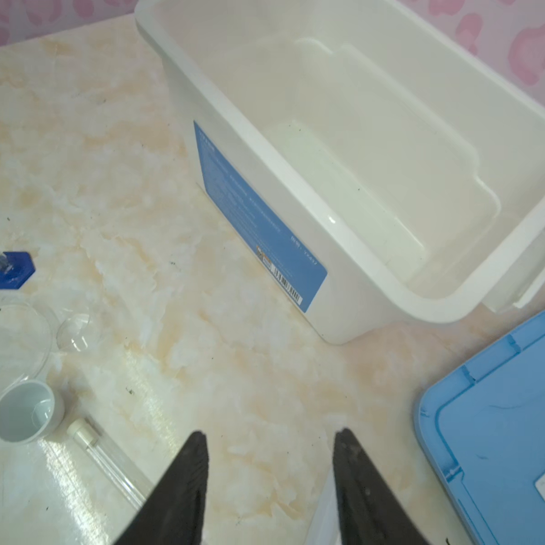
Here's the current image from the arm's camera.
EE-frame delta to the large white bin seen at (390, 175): 157mm right, then 19mm up, then 328mm forward
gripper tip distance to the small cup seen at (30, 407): 267mm
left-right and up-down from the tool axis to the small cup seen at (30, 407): 201mm left, then 125mm down
